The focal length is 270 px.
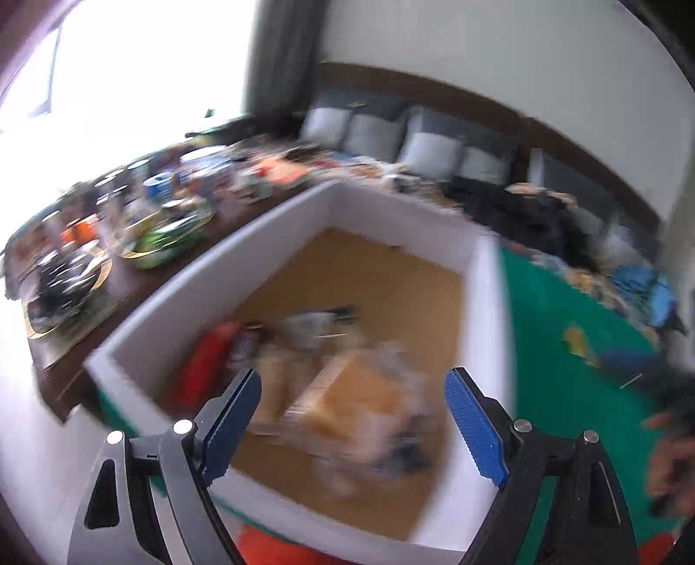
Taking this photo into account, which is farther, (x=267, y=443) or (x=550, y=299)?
(x=550, y=299)

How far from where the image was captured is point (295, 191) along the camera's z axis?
84.7cm

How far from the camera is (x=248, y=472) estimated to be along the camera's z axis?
192 mm

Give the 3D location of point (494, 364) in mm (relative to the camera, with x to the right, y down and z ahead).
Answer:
(131, 60, 216)

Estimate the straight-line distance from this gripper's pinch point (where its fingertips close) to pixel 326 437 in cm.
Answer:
10.6

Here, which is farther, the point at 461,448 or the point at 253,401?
the point at 461,448

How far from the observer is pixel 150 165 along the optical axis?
770 millimetres

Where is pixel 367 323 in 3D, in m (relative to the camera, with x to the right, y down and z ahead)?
(0.021, 0.032, 0.352)

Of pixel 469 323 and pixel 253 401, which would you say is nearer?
pixel 253 401

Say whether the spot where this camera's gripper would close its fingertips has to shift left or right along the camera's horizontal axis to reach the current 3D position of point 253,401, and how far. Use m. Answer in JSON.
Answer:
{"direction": "left", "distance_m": 0.039}

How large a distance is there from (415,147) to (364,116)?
0.318 metres

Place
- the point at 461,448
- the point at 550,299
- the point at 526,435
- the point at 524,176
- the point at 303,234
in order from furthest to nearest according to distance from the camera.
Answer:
the point at 524,176, the point at 550,299, the point at 303,234, the point at 461,448, the point at 526,435

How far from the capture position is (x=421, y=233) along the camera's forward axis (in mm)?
464

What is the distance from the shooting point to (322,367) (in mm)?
290

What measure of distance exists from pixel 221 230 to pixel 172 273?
190 millimetres

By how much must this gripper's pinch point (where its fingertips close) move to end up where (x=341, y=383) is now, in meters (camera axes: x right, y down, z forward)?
(-0.008, 0.035, 0.084)

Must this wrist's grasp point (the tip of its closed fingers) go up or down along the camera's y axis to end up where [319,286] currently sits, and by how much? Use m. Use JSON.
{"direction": "up", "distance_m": 0.053}

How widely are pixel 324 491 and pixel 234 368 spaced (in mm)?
156

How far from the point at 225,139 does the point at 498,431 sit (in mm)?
1508

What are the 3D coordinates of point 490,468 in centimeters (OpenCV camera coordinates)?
(4.3, 5.2, 6.2)

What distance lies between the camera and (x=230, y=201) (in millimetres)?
712

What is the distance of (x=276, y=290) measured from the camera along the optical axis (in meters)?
0.365

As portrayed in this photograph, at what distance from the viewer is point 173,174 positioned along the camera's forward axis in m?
0.595

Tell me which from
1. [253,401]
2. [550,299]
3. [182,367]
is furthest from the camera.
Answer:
[550,299]

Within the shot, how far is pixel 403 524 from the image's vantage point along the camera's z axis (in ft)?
0.576

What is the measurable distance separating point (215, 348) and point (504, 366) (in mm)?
298

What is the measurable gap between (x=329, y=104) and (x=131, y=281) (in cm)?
135.1
